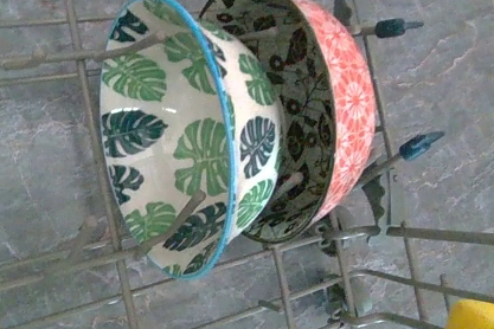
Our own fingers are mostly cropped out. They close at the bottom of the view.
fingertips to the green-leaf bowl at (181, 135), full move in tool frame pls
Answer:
Left: 0.9 inches, then down: 1.3 inches, then forward: 6.5 inches
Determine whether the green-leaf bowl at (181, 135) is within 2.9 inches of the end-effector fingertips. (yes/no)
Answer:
No
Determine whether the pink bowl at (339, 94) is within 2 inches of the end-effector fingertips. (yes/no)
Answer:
No
